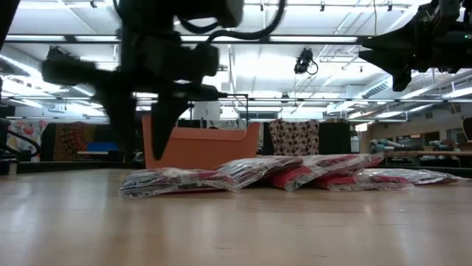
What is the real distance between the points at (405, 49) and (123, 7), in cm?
39.0
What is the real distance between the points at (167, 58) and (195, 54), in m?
0.026
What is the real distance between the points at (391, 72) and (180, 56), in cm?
38.7
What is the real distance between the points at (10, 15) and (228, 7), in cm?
37.3
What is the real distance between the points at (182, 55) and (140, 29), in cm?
6.1
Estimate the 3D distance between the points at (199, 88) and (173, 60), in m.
0.090
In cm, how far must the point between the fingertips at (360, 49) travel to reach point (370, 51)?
2.5
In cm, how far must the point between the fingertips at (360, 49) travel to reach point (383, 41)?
4.0
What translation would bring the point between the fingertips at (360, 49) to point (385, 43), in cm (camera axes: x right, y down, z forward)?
2.1, 0.4, -3.7
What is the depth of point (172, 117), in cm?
28.2
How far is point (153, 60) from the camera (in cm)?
21.3
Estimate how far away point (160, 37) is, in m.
0.247
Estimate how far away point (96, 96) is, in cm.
23.2
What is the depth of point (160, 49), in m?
0.206
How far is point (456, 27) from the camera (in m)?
0.370
